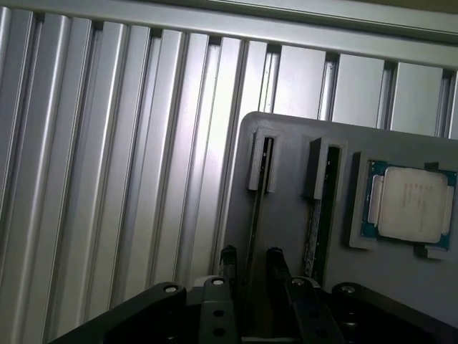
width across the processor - 51 millimeters
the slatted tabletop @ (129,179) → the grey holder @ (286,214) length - 105 millimeters
